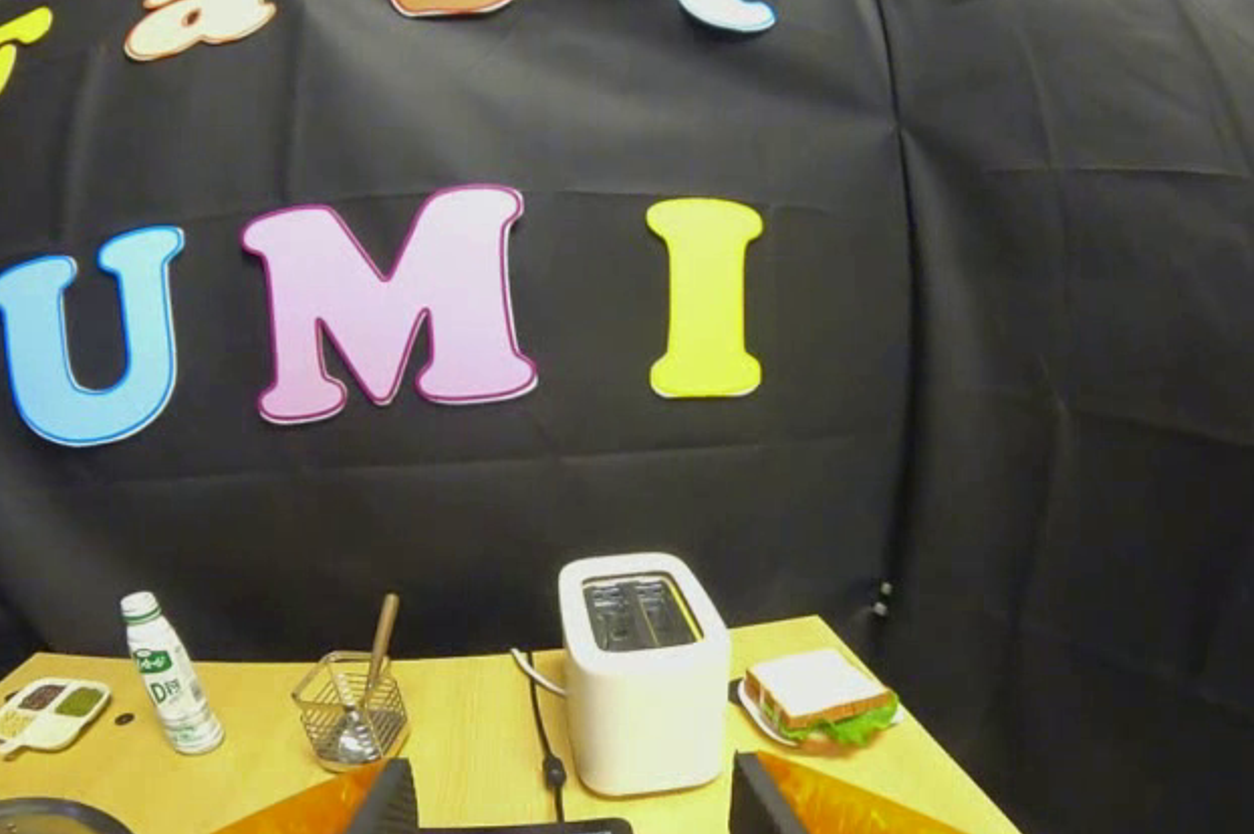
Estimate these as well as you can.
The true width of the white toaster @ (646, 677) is 13 centimeters.
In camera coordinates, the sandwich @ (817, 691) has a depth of 55 centimeters.
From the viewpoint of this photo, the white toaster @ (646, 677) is 46 centimeters away.
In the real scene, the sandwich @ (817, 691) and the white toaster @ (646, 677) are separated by 21 centimeters, point to point.
